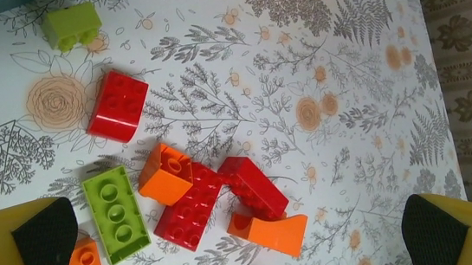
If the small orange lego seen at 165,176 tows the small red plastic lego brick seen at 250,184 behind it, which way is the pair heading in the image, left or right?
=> Left.
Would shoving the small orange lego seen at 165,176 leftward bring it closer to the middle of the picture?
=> No.
